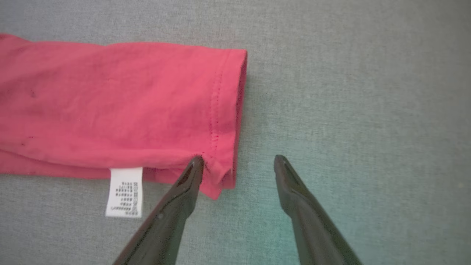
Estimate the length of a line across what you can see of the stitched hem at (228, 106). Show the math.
Actual size ~ 9.7 cm
Edge pixels: (220, 188), (234, 50)
Size in the image = sqrt((234 - 220)**2 + (188 - 50)**2) = 139 px
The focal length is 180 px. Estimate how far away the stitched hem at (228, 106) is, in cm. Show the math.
Distance from the camera = focal length * actual size / size in the image = 180 * 9.7 / 139 = 12.6 cm
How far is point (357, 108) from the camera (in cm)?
14.1
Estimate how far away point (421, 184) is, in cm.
13.0
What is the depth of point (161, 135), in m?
0.126
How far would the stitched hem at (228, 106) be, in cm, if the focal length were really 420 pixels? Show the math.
Distance from the camera = focal length * actual size / size in the image = 420 * 9.7 / 139 = 29.3 cm
